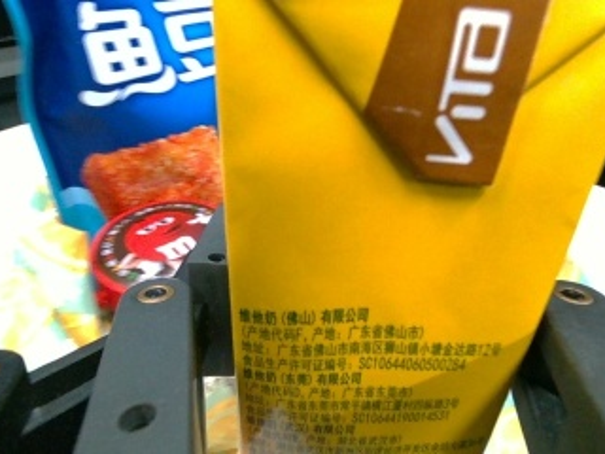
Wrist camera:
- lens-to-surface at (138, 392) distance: 0.054 m
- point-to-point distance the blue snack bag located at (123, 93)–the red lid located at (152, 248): 0.066 m
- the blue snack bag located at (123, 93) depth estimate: 0.174 m
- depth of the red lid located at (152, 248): 0.176 m
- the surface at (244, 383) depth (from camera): 0.070 m
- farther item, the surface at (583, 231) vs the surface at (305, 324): The surface at (583, 231)
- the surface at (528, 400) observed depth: 0.072 m
